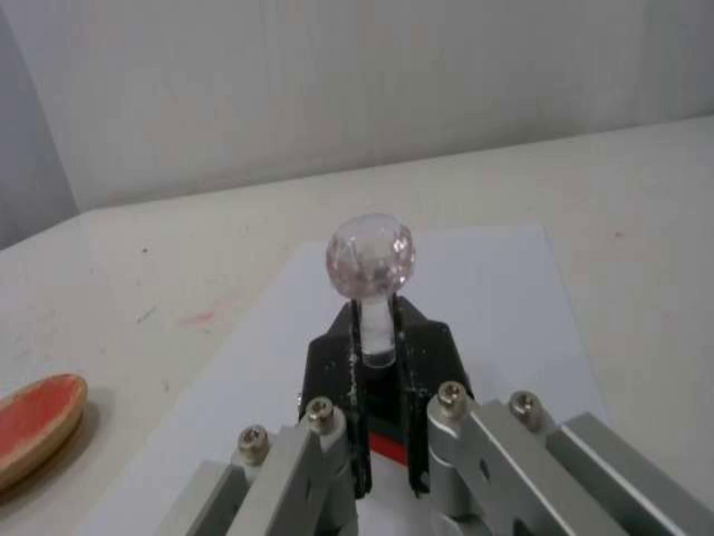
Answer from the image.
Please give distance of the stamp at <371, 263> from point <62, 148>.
0.796 m.
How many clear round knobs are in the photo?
Just one
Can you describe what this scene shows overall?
A gripper with black fingertips and grey metal parts is reaching over a sheet of white paper on a pale tabletop. Between its fingers is an object with a clear stem topped by a faceted ball. Part of an oval wooden item with a red face is at the left, and a plain pale wall stands behind the table.
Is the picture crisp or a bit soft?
A bit soft
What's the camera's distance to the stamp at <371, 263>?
0.117 m.
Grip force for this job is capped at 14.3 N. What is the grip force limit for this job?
14.3 N
